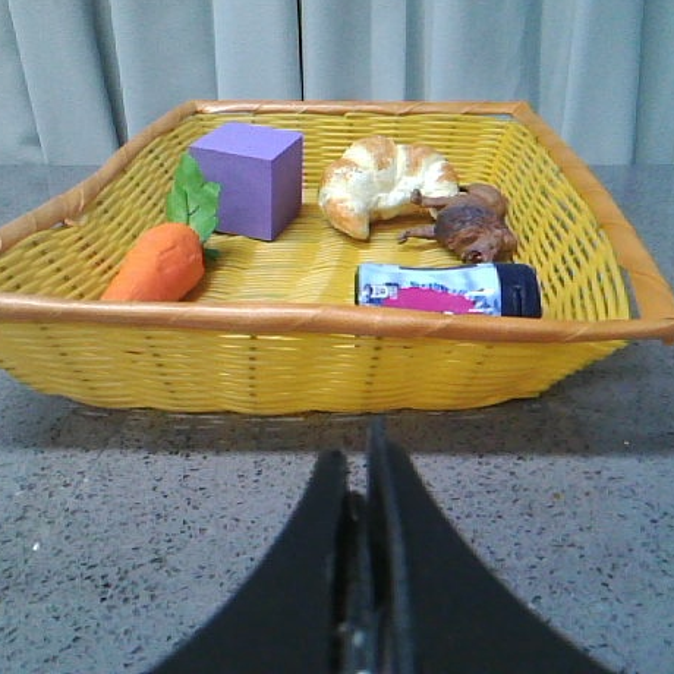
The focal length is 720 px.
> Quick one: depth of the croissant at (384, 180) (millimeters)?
497mm
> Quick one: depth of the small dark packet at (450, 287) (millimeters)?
307mm
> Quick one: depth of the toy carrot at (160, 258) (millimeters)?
383mm
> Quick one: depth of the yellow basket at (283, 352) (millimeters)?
262mm
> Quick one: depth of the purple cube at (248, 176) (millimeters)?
476mm
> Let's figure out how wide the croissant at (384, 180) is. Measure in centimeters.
6.2cm
